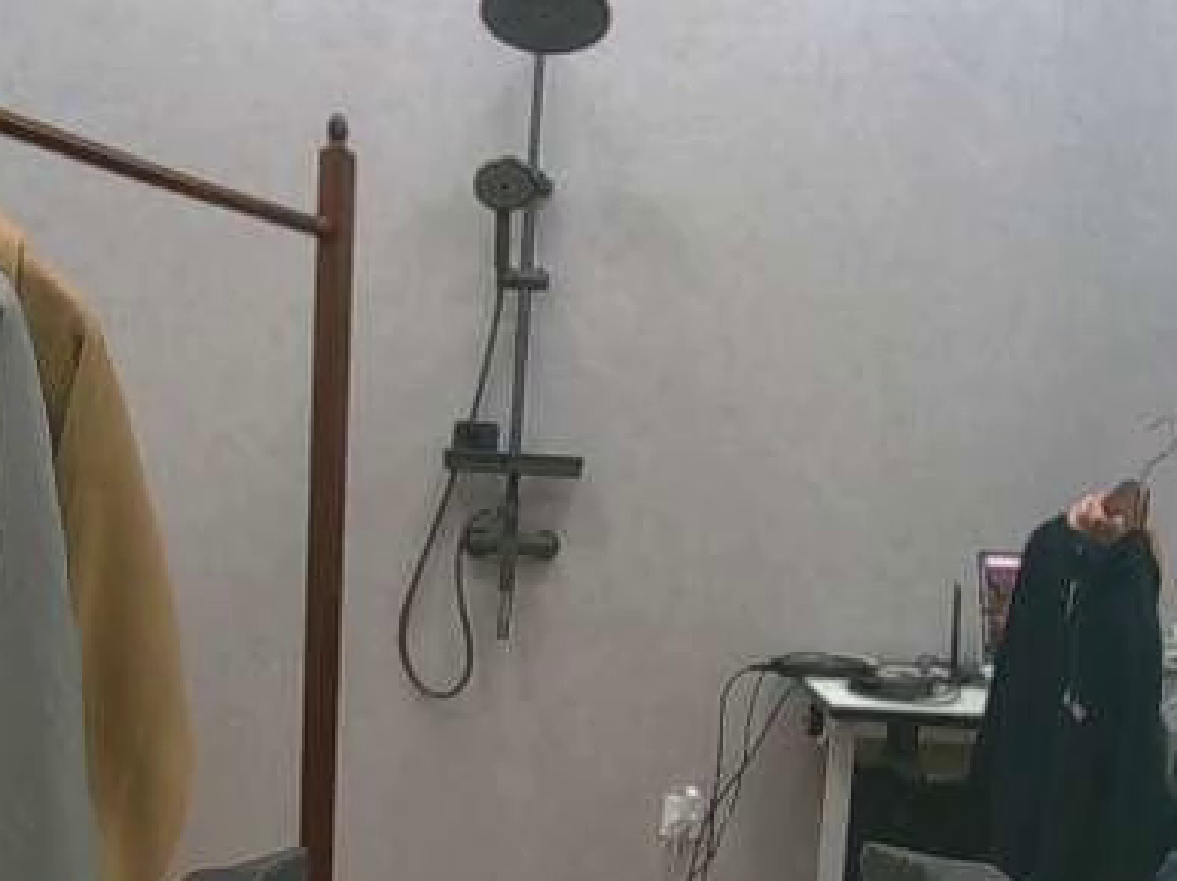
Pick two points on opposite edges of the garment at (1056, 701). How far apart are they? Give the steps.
True size ~ 24.1 cm
Edges: (986, 704), (1160, 697)
Size in pixels = sqrt((1160 - 986)**2 + (704 - 697)**2) = 174 px
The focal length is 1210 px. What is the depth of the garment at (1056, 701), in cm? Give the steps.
Distance = focal length * true size / size in pixels = 1210 * 24.1 / 174 = 167.6 cm
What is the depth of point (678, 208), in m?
2.44
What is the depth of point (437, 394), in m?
2.50
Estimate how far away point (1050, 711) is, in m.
1.59
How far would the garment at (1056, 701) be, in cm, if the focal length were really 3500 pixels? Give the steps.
Distance = focal length * true size / size in pixels = 3500 * 24.1 / 174 = 484.8 cm
